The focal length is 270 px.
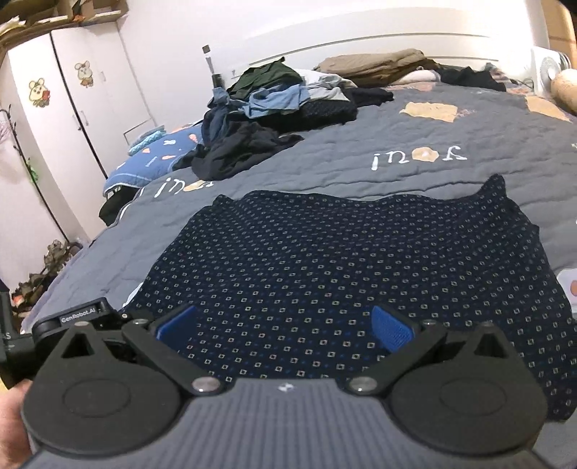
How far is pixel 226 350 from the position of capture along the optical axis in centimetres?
22.3

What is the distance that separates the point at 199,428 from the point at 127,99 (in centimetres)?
260.5

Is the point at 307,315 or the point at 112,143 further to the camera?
the point at 112,143

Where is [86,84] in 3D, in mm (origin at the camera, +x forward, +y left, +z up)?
(1398, 1558, 1244)

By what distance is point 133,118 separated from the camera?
6.329 feet

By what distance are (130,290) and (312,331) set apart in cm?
31.9

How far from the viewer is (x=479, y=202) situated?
0.258 metres

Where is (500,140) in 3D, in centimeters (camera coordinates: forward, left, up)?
(42.9, -48.9, 23.1)

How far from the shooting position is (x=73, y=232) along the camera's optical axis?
5.271 feet

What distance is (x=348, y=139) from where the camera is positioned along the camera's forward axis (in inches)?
24.55

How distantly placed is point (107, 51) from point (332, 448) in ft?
9.017

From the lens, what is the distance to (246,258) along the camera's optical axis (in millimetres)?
311

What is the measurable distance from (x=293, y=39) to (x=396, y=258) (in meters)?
1.781

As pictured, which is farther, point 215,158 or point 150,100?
point 150,100

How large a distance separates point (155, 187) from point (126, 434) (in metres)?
0.765

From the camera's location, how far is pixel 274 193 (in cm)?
41.1

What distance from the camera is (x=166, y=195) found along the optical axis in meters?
0.667

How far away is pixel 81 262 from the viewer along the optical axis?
51.7 cm

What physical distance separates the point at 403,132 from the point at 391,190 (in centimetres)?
30.6

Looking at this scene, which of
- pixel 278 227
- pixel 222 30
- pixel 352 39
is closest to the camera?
pixel 278 227

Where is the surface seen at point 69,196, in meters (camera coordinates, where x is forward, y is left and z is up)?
(1.435, 1.526, 0.327)

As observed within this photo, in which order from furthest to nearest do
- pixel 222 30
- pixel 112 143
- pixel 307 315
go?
pixel 112 143
pixel 222 30
pixel 307 315

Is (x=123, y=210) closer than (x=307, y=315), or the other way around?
(x=307, y=315)
